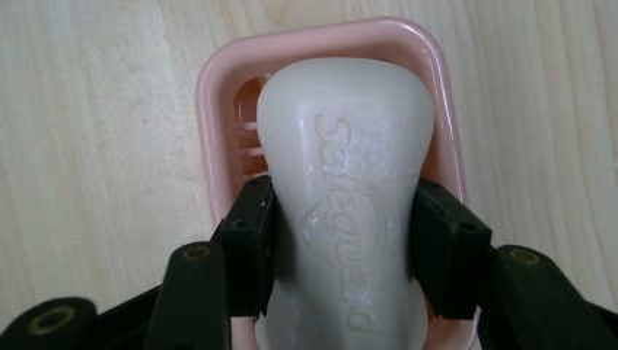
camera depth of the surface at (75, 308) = 0.054 metres
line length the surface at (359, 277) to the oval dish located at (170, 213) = Not found
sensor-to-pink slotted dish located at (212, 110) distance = 0.104 metres
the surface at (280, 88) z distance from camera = 0.074 metres
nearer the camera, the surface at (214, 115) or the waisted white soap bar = The waisted white soap bar
